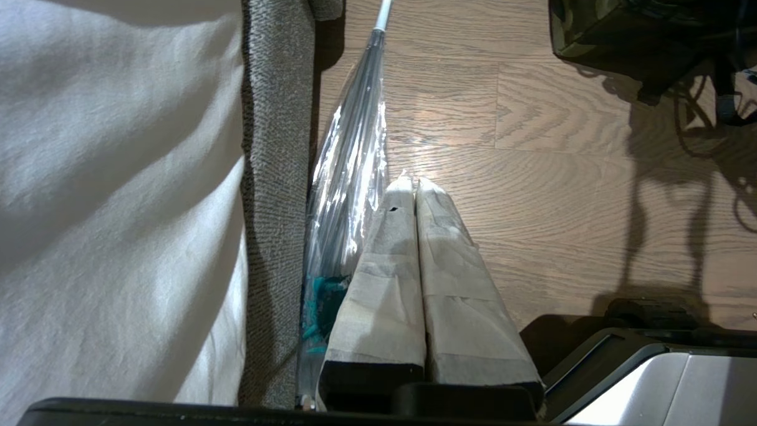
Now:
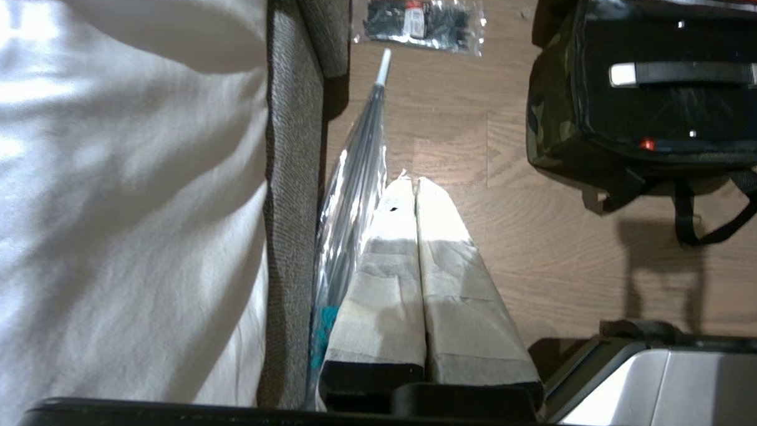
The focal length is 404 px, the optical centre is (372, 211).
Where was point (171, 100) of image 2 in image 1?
[87, 71]
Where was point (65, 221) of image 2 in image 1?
out of view
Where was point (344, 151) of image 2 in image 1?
[339, 107]
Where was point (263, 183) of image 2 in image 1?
[239, 159]
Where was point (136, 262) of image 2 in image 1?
[50, 301]
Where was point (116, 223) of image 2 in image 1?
[4, 260]
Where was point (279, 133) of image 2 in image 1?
[259, 96]
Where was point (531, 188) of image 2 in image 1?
[543, 151]
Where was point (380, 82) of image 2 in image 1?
[380, 27]
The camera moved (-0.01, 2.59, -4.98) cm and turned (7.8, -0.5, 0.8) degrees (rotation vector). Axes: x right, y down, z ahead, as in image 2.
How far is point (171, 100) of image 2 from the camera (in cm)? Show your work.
Same point in image 1: (87, 71)
Lens distortion: small
Corrected for the turn = (87, 71) rotated by (-7.8, 0.5, -0.8) degrees = (101, 135)
Shift in x = 101 − 171 = -70 px
Pixels from centre = 101 − 372 = -271 px
Depth = (focal length × move right − pixels from centre × move ahead) / shift = (404 × (-0.01) − (-271) × (-4.98)) / (-70) = (-4.04 − 1349.58) / (-70) = -1353.62 / (-70) = 19.3 cm
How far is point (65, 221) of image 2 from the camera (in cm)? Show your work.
Same point in image 1: out of view, so can't triangulate
Depth by eye ≈ 13.7 cm
